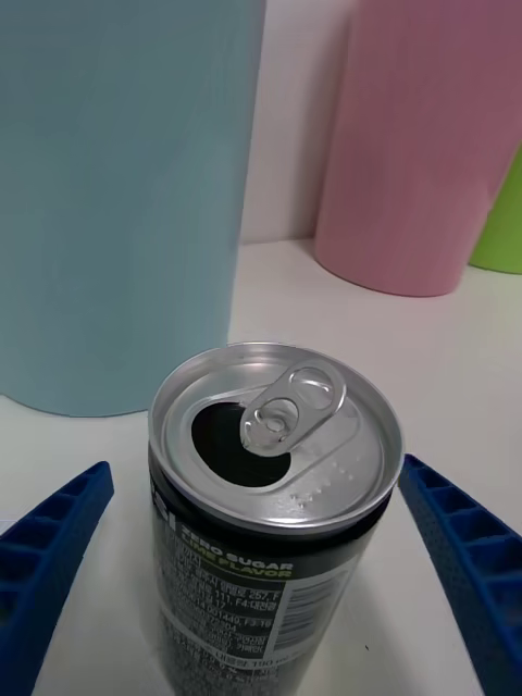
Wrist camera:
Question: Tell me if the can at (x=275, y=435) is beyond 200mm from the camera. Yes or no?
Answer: no

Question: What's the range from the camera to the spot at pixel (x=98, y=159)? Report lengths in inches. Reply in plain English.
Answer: The camera is separated from the spot at pixel (x=98, y=159) by 6.0in.

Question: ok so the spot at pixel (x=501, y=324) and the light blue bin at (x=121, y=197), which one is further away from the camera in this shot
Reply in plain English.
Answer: Given the spot at pixel (x=501, y=324) and the light blue bin at (x=121, y=197), the farther one from the lens is the spot at pixel (x=501, y=324).

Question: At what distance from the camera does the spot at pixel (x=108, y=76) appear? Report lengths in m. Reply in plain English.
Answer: From where the picture was taken, the spot at pixel (x=108, y=76) is about 0.139m away.

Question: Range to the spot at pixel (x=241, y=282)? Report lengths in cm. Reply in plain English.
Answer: The range from the camera to the spot at pixel (x=241, y=282) is 38.0cm.

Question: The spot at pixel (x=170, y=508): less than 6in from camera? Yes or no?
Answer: yes

